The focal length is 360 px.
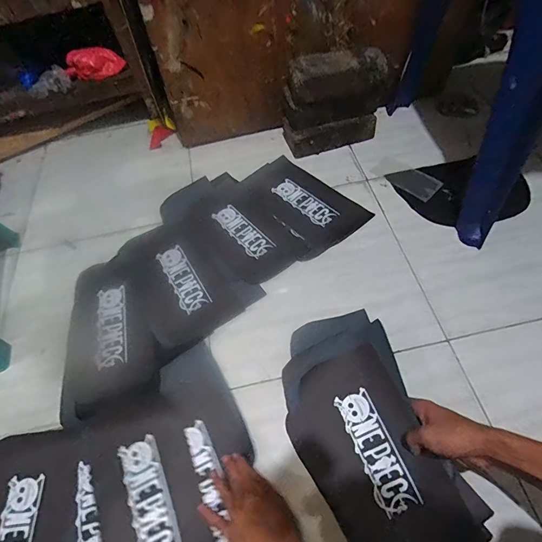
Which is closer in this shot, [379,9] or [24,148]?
[379,9]

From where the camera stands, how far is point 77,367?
2.057 ft

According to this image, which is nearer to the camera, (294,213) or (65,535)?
(65,535)

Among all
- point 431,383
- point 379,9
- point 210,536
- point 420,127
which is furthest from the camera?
point 420,127

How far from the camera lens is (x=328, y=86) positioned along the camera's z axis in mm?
788

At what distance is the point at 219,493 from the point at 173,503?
69 millimetres

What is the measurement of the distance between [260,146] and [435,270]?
500 millimetres

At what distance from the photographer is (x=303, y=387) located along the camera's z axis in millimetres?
577

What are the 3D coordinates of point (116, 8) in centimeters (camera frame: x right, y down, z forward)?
(-31.9, -54.0, 74.2)

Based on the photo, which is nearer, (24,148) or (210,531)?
(210,531)

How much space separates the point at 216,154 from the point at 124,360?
52.9 cm

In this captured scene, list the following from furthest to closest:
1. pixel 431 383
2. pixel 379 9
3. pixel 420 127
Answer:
pixel 420 127
pixel 379 9
pixel 431 383

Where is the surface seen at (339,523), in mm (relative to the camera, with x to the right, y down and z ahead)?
(91, 335, 478)

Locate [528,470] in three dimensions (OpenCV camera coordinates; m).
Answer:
(0.281, 0.217, 0.393)

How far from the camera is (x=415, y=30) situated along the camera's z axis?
73.8 centimetres

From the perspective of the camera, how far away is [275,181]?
2.708 feet

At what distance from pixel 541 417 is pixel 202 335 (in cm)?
54.4

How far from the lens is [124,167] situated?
889 millimetres

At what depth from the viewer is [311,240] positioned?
0.73 metres

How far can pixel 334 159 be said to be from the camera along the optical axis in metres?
0.84

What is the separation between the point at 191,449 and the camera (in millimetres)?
544

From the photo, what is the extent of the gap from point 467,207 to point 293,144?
406 millimetres

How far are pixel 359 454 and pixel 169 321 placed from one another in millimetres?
387
